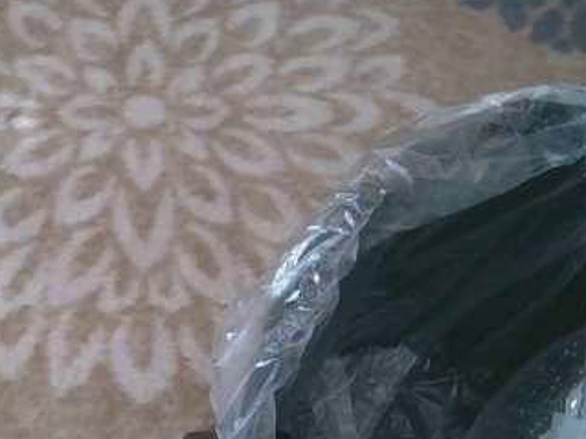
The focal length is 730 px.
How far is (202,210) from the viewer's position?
1.646 feet

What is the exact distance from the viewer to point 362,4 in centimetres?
63.4

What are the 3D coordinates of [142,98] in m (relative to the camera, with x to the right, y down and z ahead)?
(-0.114, -0.091, 0.544)

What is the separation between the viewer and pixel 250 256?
0.491 m

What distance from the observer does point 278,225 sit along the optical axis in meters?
0.509

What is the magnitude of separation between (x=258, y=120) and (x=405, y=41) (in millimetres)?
153

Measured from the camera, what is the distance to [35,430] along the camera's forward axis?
40.2cm

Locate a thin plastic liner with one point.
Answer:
[417,195]

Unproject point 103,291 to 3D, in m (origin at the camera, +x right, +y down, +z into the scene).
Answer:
(-0.123, 0.046, 0.457)

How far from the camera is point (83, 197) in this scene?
491 millimetres

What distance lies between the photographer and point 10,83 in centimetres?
52.9

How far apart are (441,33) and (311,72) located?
123 millimetres

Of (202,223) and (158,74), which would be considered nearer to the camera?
(202,223)

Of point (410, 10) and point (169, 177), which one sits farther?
point (410, 10)

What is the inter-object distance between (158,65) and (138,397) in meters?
0.267

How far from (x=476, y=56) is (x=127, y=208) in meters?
0.319

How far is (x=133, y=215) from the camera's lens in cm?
49.0

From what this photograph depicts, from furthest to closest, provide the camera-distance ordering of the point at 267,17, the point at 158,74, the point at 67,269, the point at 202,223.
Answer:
the point at 267,17 → the point at 158,74 → the point at 202,223 → the point at 67,269
